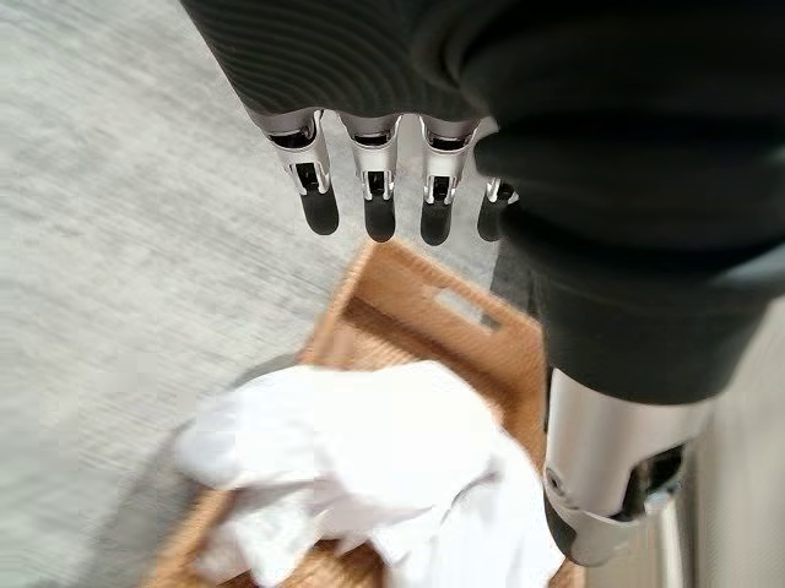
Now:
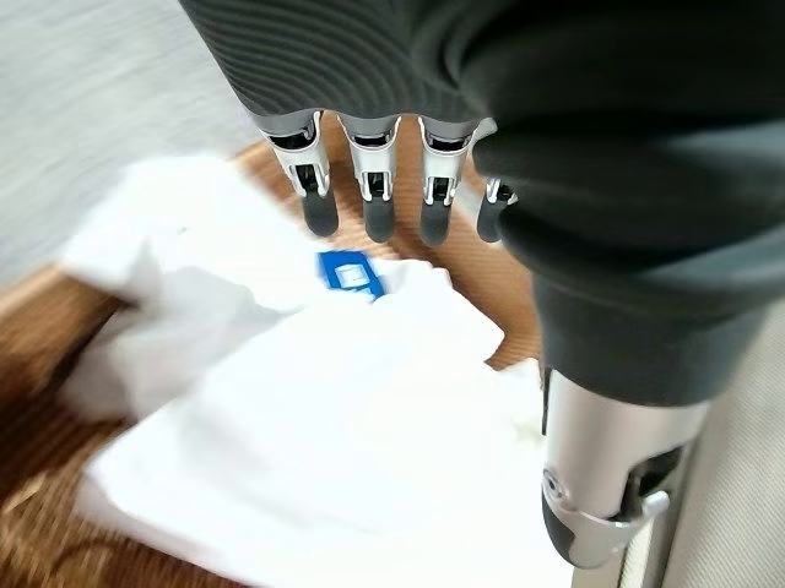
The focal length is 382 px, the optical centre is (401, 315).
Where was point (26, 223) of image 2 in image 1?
[115, 409]
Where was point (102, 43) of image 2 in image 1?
[136, 237]
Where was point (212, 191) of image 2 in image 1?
[314, 388]
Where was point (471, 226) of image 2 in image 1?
[473, 325]
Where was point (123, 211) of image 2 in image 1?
[271, 426]
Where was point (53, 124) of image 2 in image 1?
[115, 318]
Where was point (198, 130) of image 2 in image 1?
[227, 287]
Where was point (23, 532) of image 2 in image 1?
out of view
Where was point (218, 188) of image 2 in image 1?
[316, 382]
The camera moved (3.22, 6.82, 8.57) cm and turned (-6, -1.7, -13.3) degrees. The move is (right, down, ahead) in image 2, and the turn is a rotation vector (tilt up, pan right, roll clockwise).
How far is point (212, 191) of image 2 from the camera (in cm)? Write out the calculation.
Match in image 1: (314, 388)
Lens distortion: small
Corrected for the turn = (314, 388) rotated by (6, 1.7, 13.3) degrees = (317, 327)
Disparity in y = 327 - 191 = 136 px
Pixels from centre = 327 - 315 = 12 px
Depth = (focal length · move down - pixels from centre · move ahead) / disparity = (382 · 6.82 - 12 · 8.57) / 136 = (2605.24 - 102.84) / 136 = 2502.4 / 136 = 18.4 cm
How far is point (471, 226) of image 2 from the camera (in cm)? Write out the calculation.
Match in image 1: (473, 325)
Lens distortion: small
Corrected for the turn = (473, 325) rotated by (6, 1.7, 13.3) degrees = (485, 303)
Disparity in y = 303 - 226 = 77 px
Pixels from centre = 303 - 315 = -12 px
Depth = (focal length · move down - pixels from centre · move ahead) / disparity = (382 · 6.82 - (-12) · 8.57) / 77 = (2605.24 - (-102.84)) / 77 = 2708.08 / 77 = 35.2 cm
